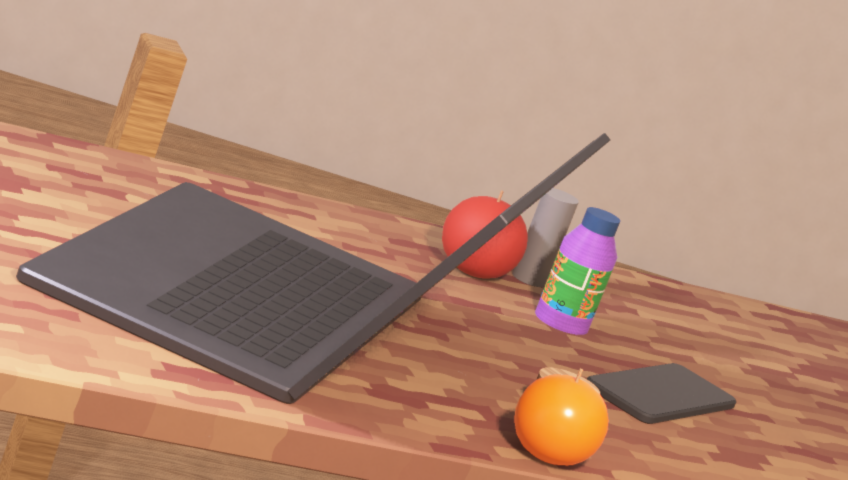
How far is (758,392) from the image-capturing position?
2150mm

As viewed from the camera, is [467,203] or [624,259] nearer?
[467,203]

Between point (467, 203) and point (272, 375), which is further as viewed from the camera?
point (467, 203)

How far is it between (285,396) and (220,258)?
22.6 centimetres

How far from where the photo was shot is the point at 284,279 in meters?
1.963

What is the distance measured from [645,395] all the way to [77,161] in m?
0.505

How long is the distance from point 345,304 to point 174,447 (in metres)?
1.845

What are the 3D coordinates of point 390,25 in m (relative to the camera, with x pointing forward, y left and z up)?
(5.210, 0.069, 0.441)

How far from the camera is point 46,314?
1.768 metres

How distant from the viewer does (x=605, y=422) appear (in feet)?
5.976

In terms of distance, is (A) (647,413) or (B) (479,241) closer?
(B) (479,241)

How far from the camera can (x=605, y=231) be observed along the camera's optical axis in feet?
6.901

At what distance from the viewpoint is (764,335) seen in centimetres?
230.7

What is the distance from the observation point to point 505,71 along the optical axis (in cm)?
526.3

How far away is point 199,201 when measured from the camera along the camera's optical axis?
6.789 ft

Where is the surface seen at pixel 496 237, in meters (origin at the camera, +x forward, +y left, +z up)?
(2.137, -0.061, 0.002)

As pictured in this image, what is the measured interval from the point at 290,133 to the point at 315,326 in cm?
339.8
